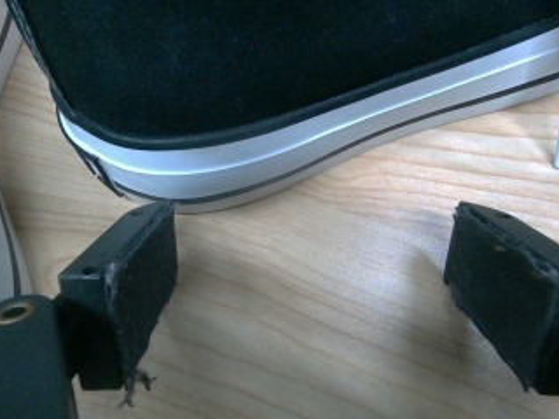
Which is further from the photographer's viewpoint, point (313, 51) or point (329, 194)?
point (329, 194)

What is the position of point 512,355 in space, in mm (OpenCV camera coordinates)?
(43, 27, 70)

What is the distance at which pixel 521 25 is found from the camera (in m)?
0.105

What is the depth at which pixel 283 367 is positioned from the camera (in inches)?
3.73

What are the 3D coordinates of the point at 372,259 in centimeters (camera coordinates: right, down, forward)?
(2.7, 1.4, 10.9)

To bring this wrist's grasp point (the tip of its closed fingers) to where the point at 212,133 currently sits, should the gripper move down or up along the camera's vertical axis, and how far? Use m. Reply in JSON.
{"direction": "up", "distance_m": 0.024}

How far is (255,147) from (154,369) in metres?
0.061

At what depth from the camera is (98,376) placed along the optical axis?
0.213 ft

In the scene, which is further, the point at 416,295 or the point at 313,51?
the point at 416,295

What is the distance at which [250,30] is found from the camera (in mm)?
73

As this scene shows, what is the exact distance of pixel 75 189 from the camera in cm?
11.8

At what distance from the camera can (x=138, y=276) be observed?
70 mm

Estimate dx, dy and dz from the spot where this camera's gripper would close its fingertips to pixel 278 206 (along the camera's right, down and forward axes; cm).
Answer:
(-0.7, -0.7, 0.4)

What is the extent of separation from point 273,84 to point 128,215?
42 millimetres

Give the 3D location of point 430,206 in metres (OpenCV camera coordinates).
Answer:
(0.046, -0.001, 0.117)

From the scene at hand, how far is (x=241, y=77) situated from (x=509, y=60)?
80 mm

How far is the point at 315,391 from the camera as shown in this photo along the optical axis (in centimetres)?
9.2

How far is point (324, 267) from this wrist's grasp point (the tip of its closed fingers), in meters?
0.013

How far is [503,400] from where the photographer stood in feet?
0.302

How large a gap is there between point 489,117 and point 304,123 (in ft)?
0.258

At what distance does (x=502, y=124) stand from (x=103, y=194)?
0.135 meters

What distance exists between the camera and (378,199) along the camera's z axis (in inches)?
4.62

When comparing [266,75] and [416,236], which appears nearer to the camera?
[266,75]

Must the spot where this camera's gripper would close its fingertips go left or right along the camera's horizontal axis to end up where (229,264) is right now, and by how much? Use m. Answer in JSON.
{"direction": "left", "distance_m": 0.021}

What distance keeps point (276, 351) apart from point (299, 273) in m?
0.022
